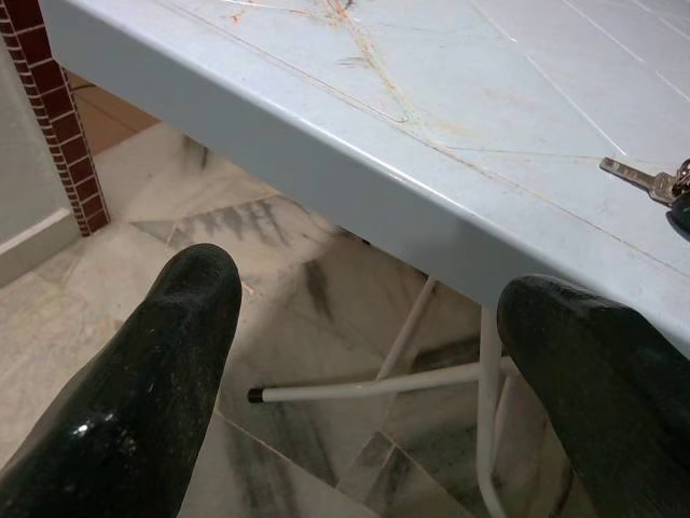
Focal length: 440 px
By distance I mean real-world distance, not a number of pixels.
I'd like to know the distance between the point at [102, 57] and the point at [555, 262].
22.7 cm or so.
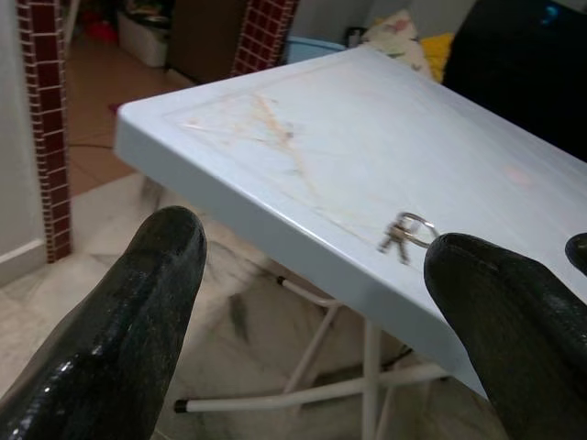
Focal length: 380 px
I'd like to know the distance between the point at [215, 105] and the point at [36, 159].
62.5 cm or so.
